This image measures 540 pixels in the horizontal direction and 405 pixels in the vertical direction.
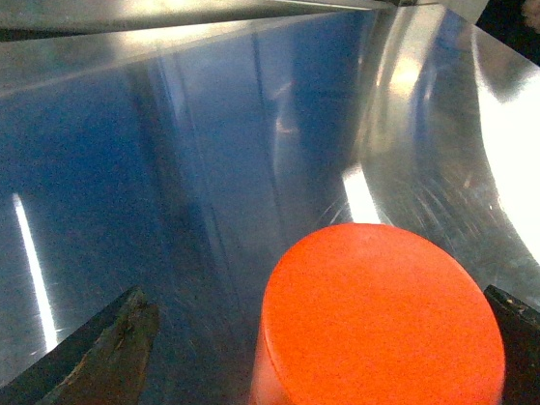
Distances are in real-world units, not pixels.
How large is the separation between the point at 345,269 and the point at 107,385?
0.052 metres

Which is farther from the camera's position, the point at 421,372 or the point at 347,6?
the point at 347,6

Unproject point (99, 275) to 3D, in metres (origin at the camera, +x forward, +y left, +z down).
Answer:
(0.165, 0.072, 0.031)

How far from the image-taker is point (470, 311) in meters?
0.073

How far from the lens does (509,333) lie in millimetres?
83

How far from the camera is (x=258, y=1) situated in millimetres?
374

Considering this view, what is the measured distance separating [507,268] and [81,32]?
34.9 cm

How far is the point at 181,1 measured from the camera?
1.124 feet

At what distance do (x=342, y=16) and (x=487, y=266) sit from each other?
1.001ft

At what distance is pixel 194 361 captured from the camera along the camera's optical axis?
141mm

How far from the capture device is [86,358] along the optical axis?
0.071 meters

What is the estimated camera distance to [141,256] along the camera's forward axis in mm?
176

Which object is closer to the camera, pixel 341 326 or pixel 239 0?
pixel 341 326

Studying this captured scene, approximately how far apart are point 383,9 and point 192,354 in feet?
1.363

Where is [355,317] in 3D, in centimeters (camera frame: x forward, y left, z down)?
(6.8, -1.5, 2.0)

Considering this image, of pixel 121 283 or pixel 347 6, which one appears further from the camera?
pixel 347 6

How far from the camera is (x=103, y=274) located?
0.166m

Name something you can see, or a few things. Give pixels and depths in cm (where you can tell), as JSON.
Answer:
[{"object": "orange capacitor", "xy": [380, 332], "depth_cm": 6.6}, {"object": "steel table", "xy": [207, 148]}]
